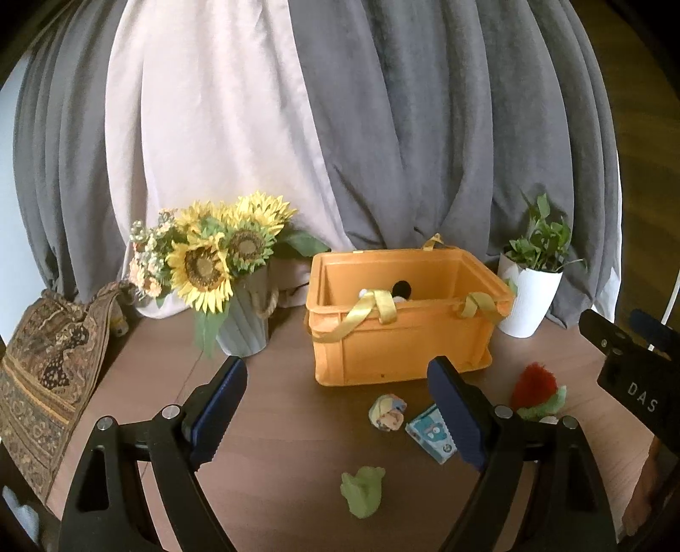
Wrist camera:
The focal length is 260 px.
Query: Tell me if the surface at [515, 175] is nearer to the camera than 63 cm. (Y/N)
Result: Y
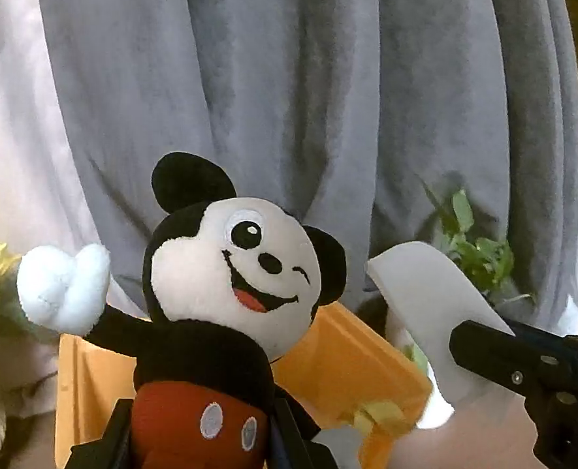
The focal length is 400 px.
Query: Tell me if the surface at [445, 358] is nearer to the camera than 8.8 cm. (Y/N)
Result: N
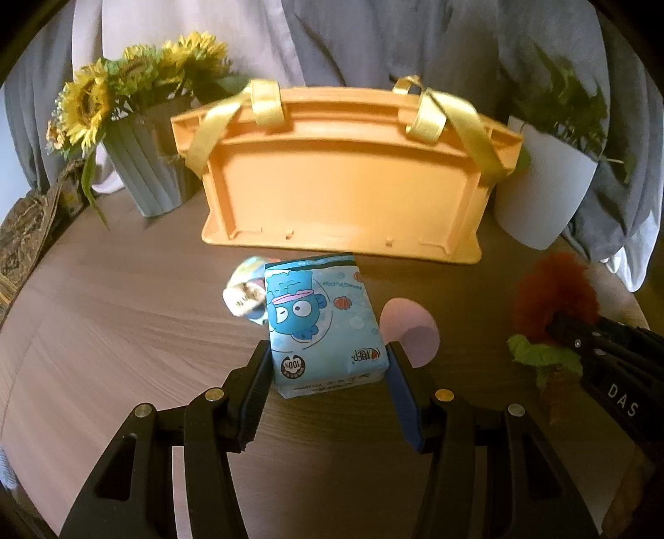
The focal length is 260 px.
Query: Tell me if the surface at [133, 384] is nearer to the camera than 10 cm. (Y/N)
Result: N
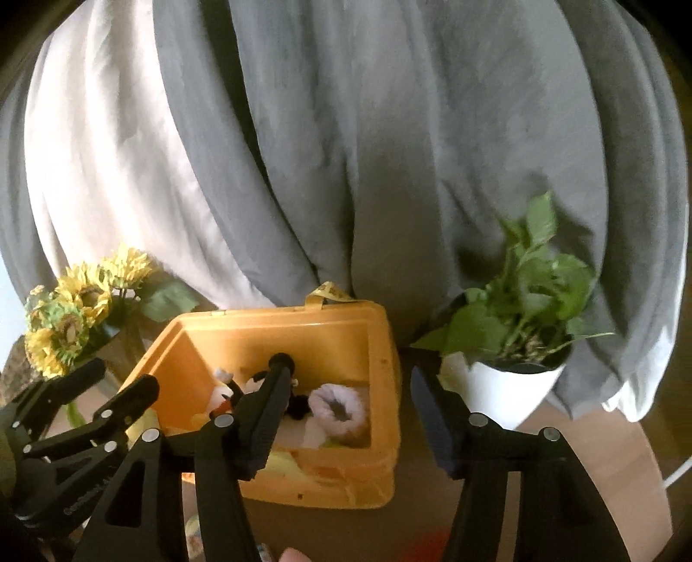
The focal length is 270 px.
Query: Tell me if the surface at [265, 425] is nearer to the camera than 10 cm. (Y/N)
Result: Y
